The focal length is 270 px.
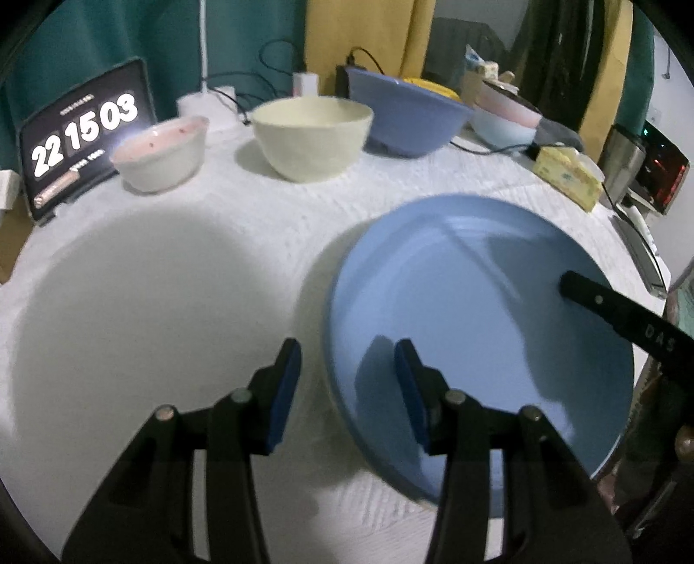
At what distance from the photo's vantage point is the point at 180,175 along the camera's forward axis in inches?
8.73

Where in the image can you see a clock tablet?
[78, 134]

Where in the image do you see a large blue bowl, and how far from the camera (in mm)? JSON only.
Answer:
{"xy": [407, 113], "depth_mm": 223}

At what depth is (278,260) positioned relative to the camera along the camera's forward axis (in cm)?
17.8

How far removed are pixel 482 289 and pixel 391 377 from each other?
85 mm

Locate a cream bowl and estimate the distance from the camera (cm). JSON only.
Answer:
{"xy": [312, 134], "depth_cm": 18.7}

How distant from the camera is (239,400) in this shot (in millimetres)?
73

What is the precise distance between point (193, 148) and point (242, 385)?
0.755 ft

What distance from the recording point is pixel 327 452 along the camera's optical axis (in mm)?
106

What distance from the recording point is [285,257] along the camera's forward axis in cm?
18.0

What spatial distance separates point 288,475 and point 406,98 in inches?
11.68

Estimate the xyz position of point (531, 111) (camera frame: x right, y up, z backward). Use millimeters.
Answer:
(276, 250, -262)

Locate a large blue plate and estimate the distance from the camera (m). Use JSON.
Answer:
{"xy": [469, 313], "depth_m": 0.143}

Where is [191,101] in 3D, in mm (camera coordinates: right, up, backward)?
(-221, 256, -270)

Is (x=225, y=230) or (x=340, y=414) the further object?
(x=225, y=230)

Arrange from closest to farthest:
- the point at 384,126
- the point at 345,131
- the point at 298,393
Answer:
the point at 298,393
the point at 345,131
the point at 384,126

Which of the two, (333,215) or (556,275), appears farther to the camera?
(333,215)

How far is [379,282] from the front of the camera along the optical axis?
5.85 inches

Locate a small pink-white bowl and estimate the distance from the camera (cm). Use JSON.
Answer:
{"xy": [160, 152], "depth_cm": 17.9}

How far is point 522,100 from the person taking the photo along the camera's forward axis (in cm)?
30.2

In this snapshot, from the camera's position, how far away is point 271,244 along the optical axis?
0.188 m
